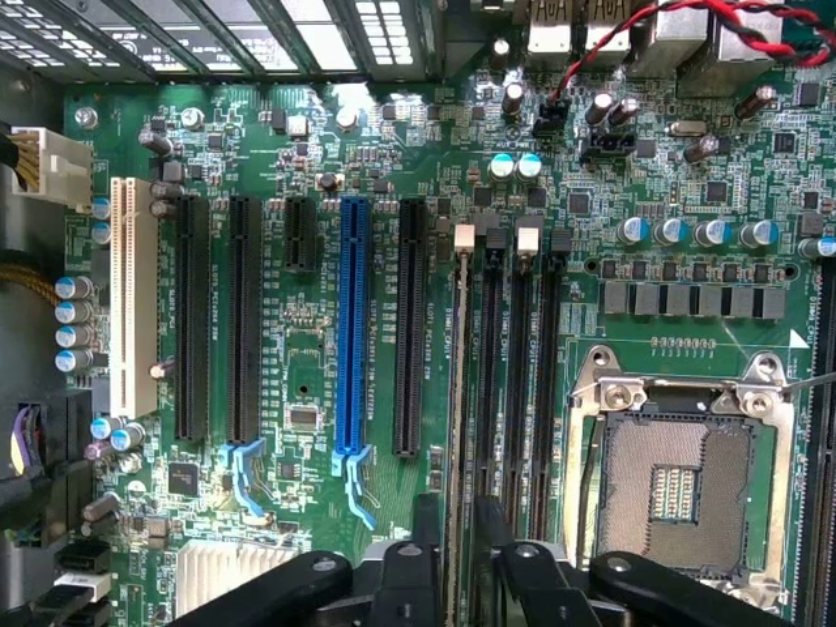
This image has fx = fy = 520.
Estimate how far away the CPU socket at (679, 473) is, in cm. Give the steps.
True span ≈ 7.6 cm
Edge pixels: (566, 466), (787, 481)
Span in the image = √((787 - 566)² + (481 - 466)²) = 222 px
Distance = focal length × true span / span in the image = 520 × 7.6 / 222 = 17.8 cm
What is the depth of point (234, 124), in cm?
18.9
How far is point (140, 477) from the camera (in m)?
0.200
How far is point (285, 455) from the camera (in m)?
0.194
